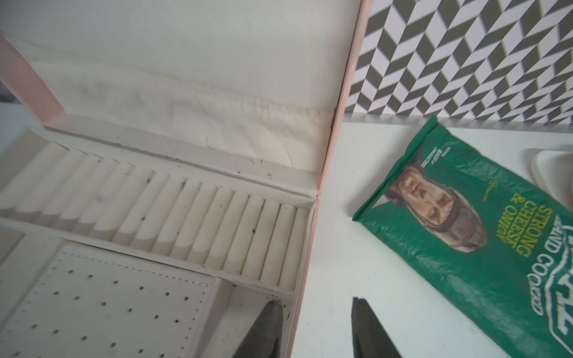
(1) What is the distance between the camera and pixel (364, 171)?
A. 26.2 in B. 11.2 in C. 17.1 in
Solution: B. 11.2 in
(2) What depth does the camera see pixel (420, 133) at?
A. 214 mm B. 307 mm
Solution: B. 307 mm
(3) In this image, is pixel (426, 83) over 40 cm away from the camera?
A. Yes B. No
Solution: B. No
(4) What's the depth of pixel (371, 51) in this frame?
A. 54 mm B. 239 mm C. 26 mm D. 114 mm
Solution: B. 239 mm
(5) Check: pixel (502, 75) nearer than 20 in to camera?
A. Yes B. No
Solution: A. Yes
